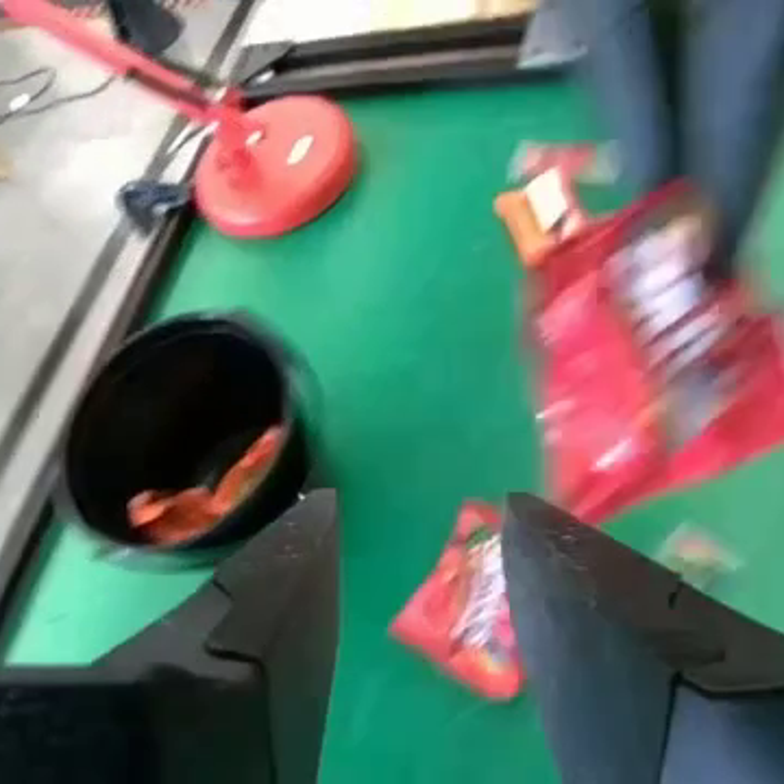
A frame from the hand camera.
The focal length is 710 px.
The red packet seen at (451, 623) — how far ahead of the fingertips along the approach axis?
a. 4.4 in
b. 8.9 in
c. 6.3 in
b.
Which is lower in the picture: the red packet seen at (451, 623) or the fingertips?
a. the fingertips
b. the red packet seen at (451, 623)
b.
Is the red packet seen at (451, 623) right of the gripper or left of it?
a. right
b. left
a.
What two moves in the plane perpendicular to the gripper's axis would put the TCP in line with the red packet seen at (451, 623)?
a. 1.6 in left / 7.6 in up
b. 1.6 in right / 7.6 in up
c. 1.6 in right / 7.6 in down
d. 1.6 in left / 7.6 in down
c.
